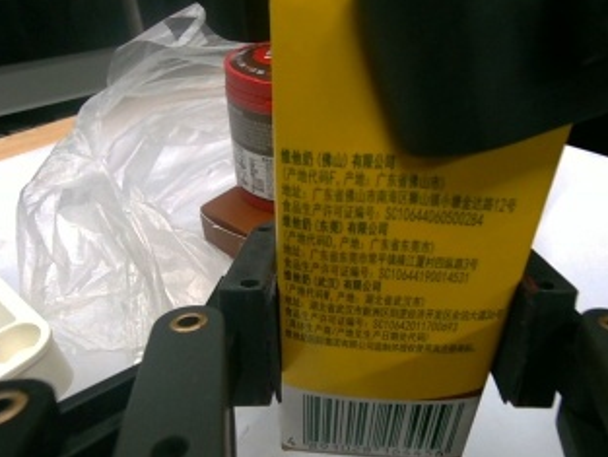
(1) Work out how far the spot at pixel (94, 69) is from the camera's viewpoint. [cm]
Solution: about 167.4 centimetres
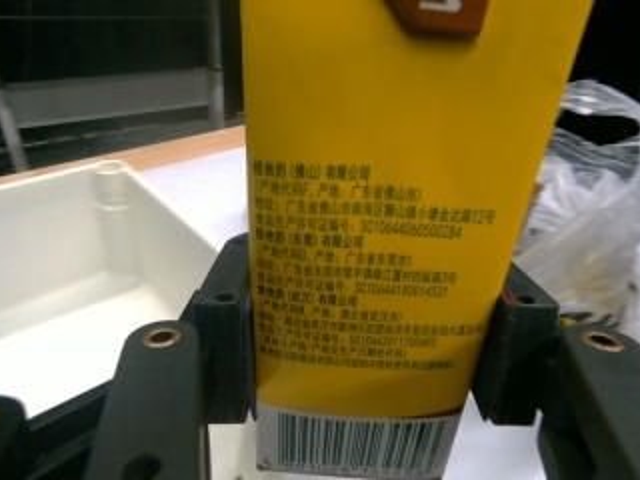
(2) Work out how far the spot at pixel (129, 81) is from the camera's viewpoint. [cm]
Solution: about 163.6 centimetres
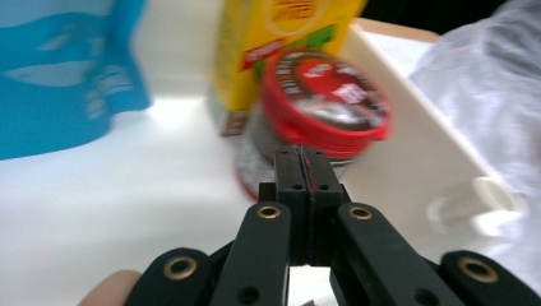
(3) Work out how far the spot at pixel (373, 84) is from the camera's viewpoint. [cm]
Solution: about 14.4 centimetres
